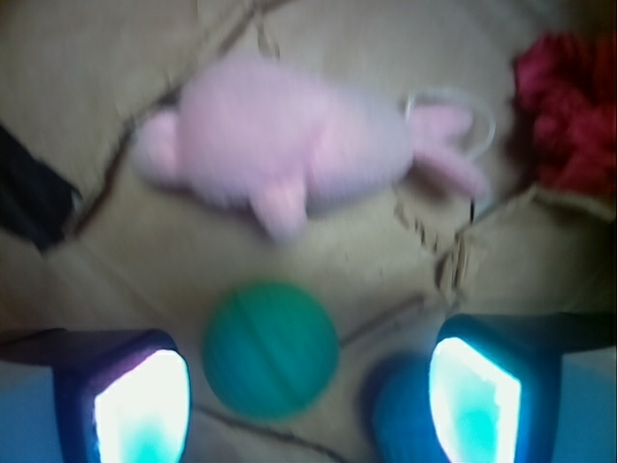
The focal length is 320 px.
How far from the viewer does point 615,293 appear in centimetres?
11.6

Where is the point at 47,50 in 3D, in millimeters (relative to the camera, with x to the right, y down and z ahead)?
(-81, -62, 96)

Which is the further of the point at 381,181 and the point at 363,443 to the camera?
the point at 363,443

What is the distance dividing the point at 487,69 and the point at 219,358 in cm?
13.5

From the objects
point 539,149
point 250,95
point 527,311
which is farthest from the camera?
point 527,311

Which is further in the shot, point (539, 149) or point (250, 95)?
point (539, 149)

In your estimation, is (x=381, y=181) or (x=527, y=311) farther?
(x=527, y=311)

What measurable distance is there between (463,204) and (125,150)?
12.2 cm

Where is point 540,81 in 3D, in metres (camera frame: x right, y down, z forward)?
(0.088, -0.055, 0.105)

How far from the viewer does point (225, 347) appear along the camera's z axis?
0.278 ft

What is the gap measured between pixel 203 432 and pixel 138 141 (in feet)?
0.34

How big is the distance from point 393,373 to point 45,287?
13.0cm

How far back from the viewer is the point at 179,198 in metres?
0.11

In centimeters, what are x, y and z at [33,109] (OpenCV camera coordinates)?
(-8.6, -4.2, 9.7)

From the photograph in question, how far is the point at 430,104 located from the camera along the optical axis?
109 millimetres

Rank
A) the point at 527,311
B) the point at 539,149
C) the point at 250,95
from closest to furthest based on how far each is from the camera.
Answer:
the point at 250,95, the point at 539,149, the point at 527,311

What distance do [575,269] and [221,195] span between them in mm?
139

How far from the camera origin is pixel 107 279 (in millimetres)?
106

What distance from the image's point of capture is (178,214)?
108 millimetres

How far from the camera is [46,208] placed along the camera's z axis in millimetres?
100

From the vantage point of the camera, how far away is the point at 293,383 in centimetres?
8.2

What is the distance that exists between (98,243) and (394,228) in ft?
0.34

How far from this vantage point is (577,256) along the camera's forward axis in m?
0.12
